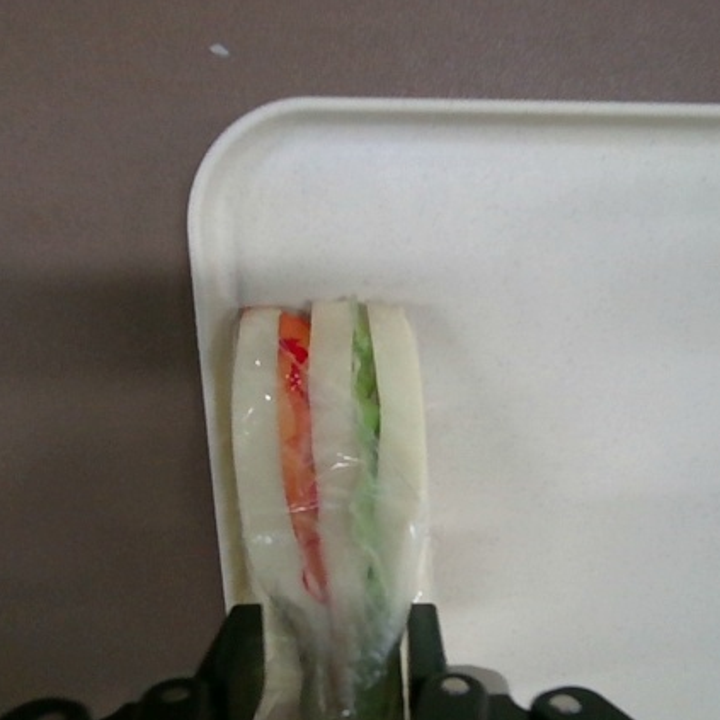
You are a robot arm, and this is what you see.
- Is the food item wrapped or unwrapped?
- The food item is wrapped in clear plastic.
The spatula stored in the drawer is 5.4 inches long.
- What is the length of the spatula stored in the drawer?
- 5.4 inches
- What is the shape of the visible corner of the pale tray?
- Rounded
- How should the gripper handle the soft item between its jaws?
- Gently, without squeezing hard
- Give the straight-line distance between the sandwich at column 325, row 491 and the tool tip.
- 1.5 inches from the fingertips.
